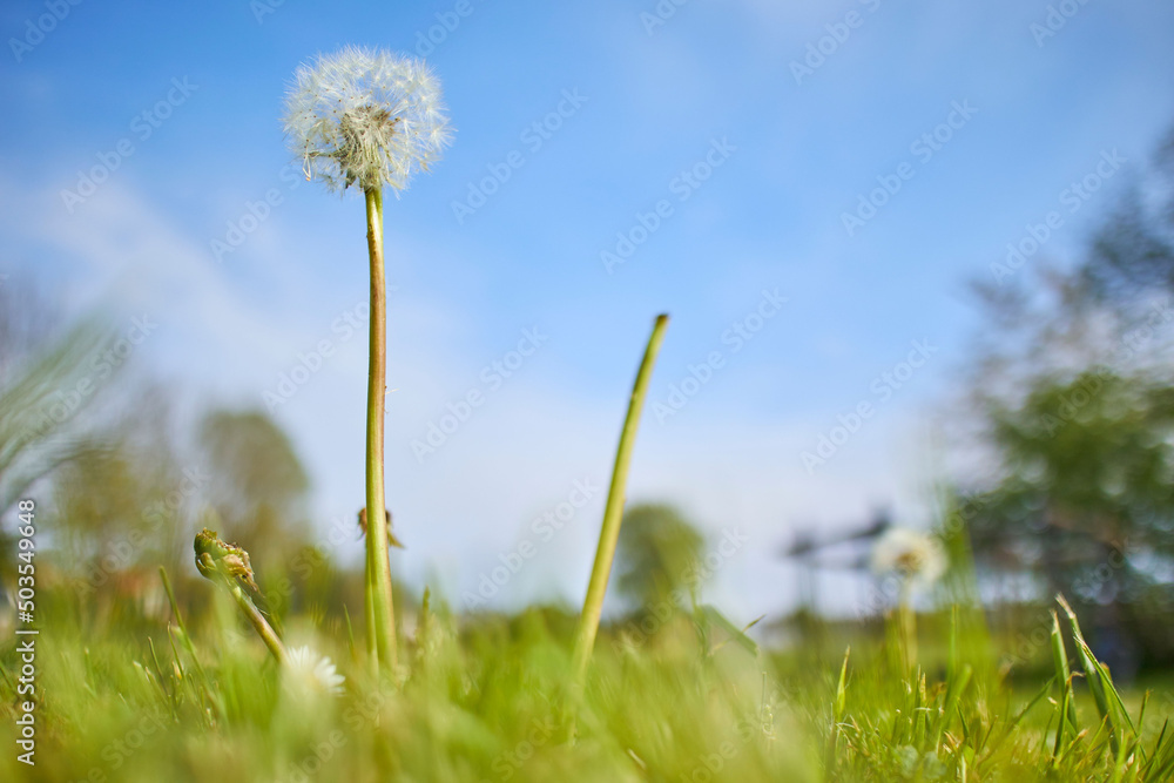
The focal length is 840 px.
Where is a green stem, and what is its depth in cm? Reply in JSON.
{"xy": [373, 456], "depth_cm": 23.0}
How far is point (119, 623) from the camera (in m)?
0.280
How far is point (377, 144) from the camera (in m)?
0.242
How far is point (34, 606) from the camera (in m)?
0.258
